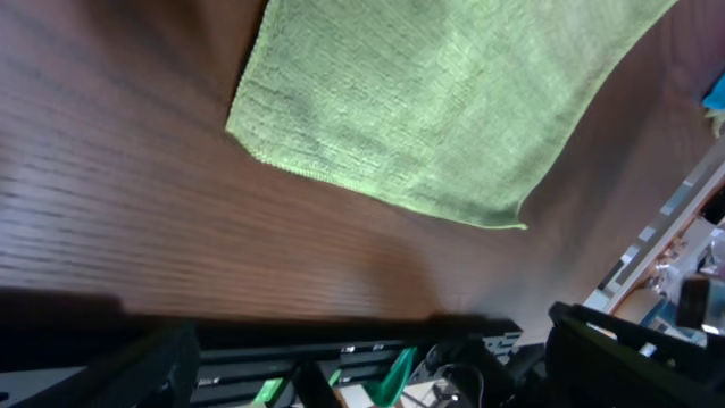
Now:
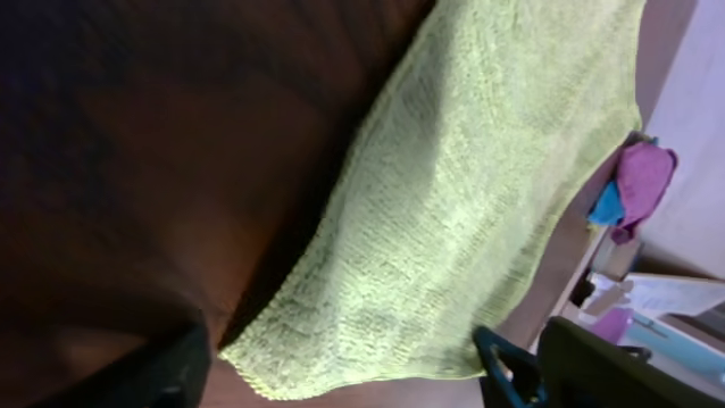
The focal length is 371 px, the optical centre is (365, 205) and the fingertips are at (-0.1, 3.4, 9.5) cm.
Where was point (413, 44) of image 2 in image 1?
out of view
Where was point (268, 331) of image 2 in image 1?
[243, 103]
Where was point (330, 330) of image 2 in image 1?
[294, 117]
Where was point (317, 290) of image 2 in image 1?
[271, 78]
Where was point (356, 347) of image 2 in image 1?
[340, 155]
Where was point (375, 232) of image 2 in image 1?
[333, 56]
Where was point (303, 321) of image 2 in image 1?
[262, 96]
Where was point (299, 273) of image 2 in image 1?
[254, 62]
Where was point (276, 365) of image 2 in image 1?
[255, 130]
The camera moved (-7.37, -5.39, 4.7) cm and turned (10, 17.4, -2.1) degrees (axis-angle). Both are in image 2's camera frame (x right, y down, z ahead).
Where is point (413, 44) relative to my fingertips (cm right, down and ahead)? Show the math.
Same point in image 1: out of view, so can't triangulate
Depth ≈ 10.6 cm
Right of the camera = (x − centre x) × depth / focal length = (413 − 365) × 10.6 / 371 = 1.4 cm
Down from the camera = (y − centre y) × depth / focal length = (44 − 205) × 10.6 / 371 = -4.6 cm
From the fingertips = (right, down, depth) − fingertips = (1.4, -4.6, 10.6) − (-0.1, 3.4, 9.5) = (1.5, -8.0, 1.1) cm
Between the fingers? no
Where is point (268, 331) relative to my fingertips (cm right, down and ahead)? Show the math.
Same point in image 1: (243, 103)
Lens distortion: small
Without the rotation = (243, 103) rotated by (-10, -17.4, 2.1) degrees = (110, 153)
Disparity in y = 153 − 331 = -178 px
Pixels from centre = 153 − 205 = -52 px
Depth = (focal length × move down − pixels from centre × move ahead) / disparity = (371 × (-5.39) − (-52) × 4.7) / (-178) = (-1999.69 − (-244.4)) / (-178) = -1755.29 / (-178) = 9.9 cm
Right of the camera = (x − centre x) × depth / focal length = (268 − 365) × 9.9 / 371 = -2.6 cm
Down from the camera = (y − centre y) × depth / focal length = (331 − 205) × 9.9 / 371 = 3.4 cm
From the fingertips = (right, down, depth) − fingertips = (-2.6, 3.4, 9.9) − (-0.1, 3.4, 9.5) = (-2.5, 0.0, 0.4) cm
Between the fingers? maybe
